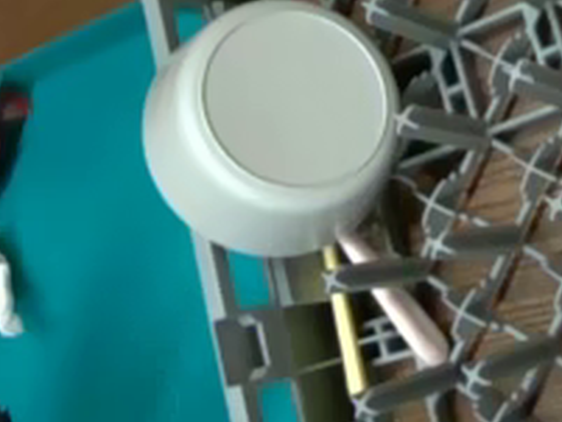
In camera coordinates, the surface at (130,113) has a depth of 58.5 centimetres.
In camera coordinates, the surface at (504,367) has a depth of 37.2 centimetres.
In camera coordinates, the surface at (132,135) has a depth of 58.3 centimetres.
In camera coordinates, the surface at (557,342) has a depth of 41.0 centimetres.
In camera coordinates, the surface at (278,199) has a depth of 38.2 centimetres.
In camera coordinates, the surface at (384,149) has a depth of 39.5 centimetres.
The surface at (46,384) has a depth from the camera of 62.3 centimetres.
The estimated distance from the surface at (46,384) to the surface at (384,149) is 32.6 centimetres.
